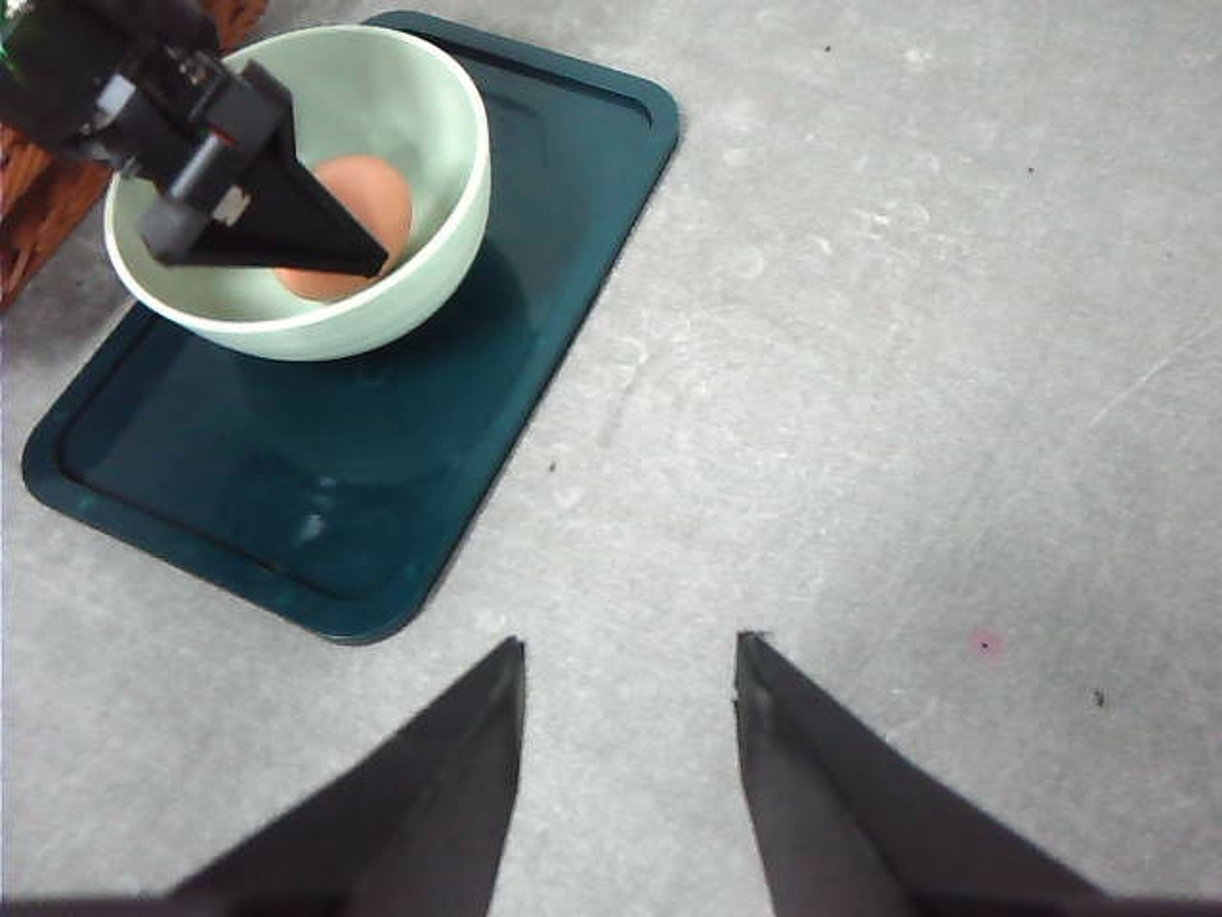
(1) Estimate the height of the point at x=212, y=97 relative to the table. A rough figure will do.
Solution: 12 cm.
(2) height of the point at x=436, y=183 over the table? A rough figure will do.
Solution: 3 cm.
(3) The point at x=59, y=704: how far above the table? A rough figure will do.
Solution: 0 cm.
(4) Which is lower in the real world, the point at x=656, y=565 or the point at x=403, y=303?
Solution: The point at x=656, y=565.
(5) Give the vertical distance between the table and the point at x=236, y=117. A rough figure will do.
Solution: 12 cm.
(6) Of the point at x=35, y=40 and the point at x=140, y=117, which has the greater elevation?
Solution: The point at x=35, y=40.
